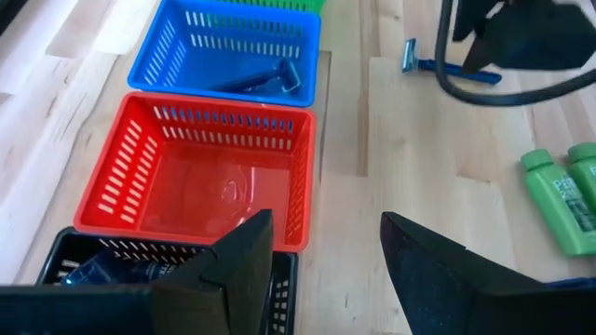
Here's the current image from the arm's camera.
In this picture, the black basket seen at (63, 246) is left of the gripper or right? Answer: For the black basket seen at (63, 246), it's left.
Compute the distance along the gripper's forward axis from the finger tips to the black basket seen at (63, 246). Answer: 6.5 cm forward.
